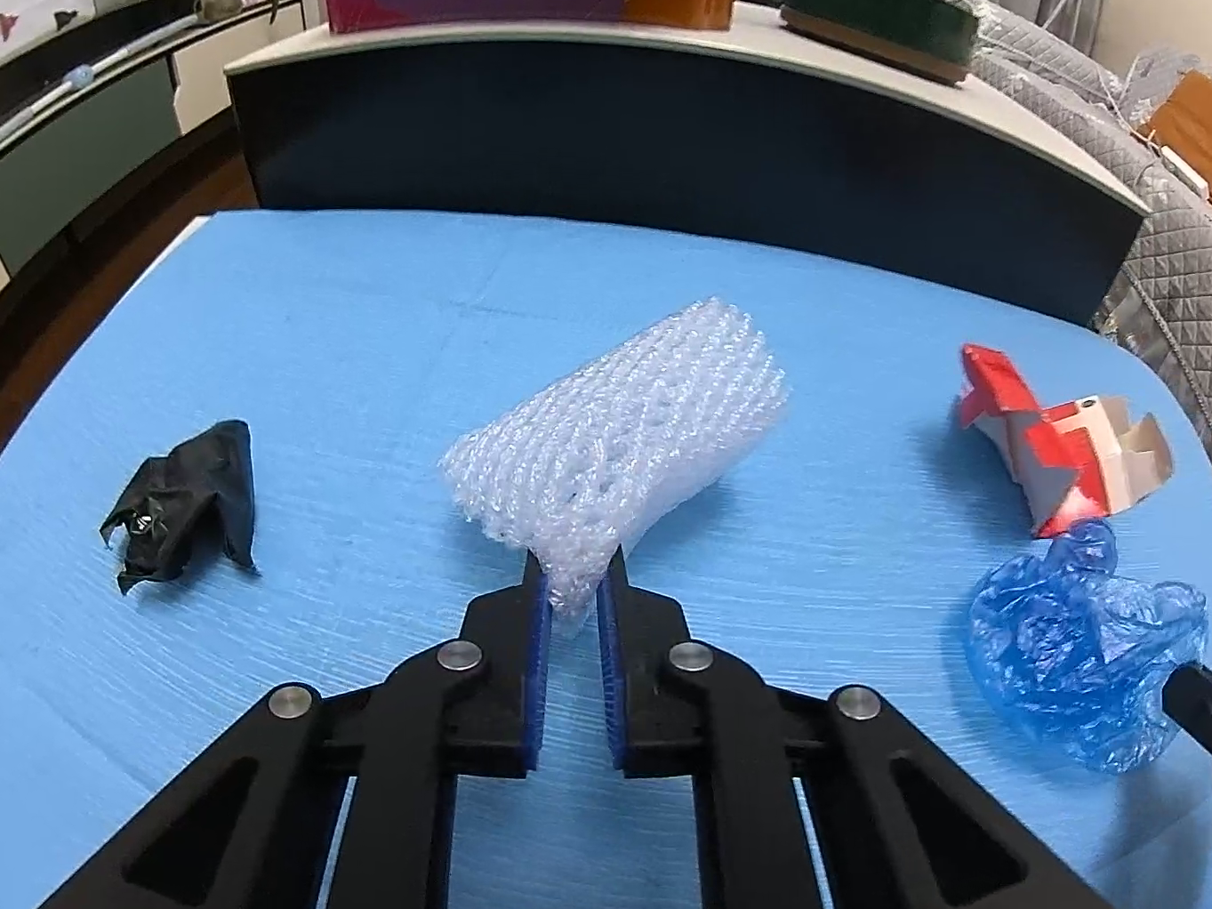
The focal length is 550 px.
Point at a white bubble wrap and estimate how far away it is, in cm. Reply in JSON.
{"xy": [622, 430], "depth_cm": 11.9}
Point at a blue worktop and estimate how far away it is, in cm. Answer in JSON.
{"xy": [328, 332], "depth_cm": 21.2}
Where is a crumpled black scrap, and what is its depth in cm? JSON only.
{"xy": [186, 505], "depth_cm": 12.8}
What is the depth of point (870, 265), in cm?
26.3
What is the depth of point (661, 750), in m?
0.06
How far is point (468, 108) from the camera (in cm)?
24.6
